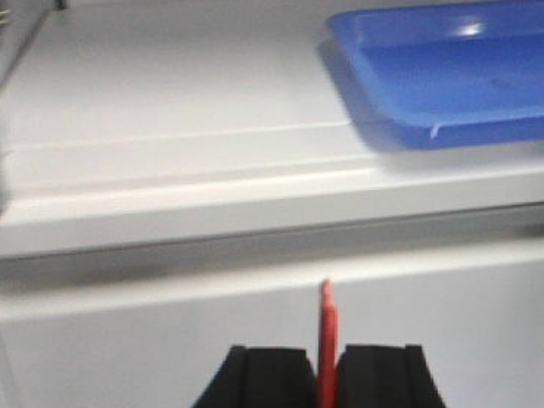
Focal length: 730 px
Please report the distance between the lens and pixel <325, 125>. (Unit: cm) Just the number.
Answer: 52.9
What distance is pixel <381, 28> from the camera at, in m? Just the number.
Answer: 0.653
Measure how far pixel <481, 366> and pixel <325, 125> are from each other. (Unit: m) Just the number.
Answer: 0.229
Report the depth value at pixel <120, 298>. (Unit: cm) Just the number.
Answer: 50.9
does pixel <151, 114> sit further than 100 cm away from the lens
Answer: no
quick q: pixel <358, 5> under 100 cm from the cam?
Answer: yes
